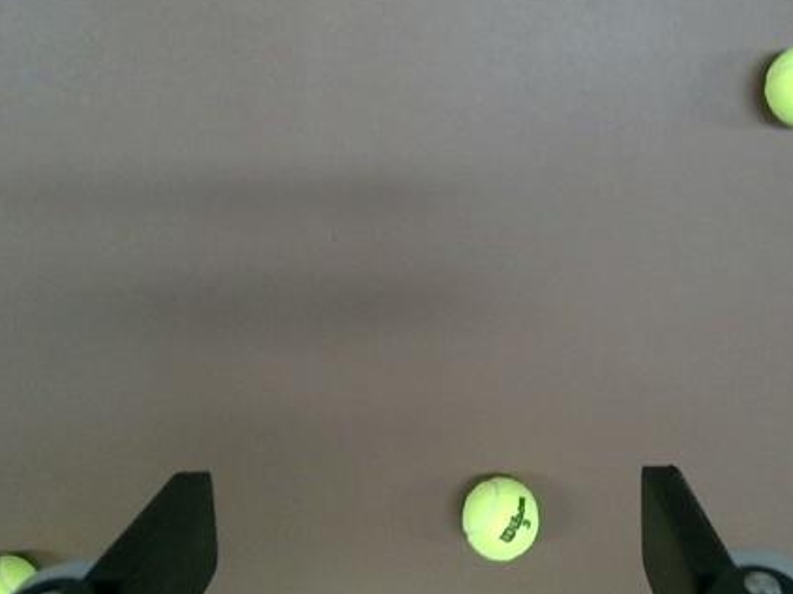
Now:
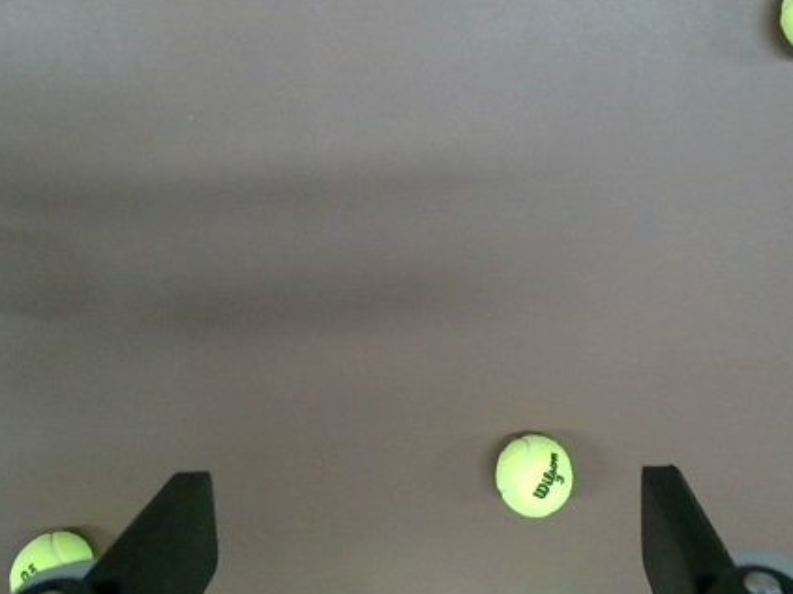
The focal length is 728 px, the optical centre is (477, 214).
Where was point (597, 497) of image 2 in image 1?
[563, 542]
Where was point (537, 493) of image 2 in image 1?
[503, 537]
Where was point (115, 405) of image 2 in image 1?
[77, 427]
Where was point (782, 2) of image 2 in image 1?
[767, 73]
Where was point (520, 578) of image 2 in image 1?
out of view
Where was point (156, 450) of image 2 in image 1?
[116, 475]
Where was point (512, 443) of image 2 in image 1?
[481, 484]
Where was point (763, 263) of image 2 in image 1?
[735, 319]
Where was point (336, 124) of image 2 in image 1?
[327, 158]
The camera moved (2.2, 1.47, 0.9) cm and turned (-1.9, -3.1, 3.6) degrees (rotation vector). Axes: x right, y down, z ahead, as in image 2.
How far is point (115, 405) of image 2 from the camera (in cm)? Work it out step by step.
In image 1: (77, 427)
Lens distortion: small
With the camera's turn undone = (77, 427) rotated by (1.9, 3.1, -3.6) degrees = (143, 418)
Shift in x = 143 - 115 = 28 px
Pixels from centre = 143 - 477 = -334 px
Depth = (focal length * move right - pixels from centre * move ahead) / shift = (728 * 2.2 - (-334) * 0.9) / 28 = (1601.6 - (-300.6)) / 28 = 1902.2 / 28 = 67.9 cm
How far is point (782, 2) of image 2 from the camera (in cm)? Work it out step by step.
In image 1: (767, 73)
Lens distortion: small
With the camera's turn undone = (767, 73) rotated by (1.9, 3.1, -3.6) degrees = (805, 24)
Shift in x = 805 - 782 = 23 px
Pixels from centre = 805 - 477 = 328 px
Depth = (focal length * move right - pixels from centre * move ahead) / shift = (728 * 2.2 - 328 * 0.9) / 23 = (1601.6 - 295.2) / 23 = 1306.4 / 23 = 56.8 cm
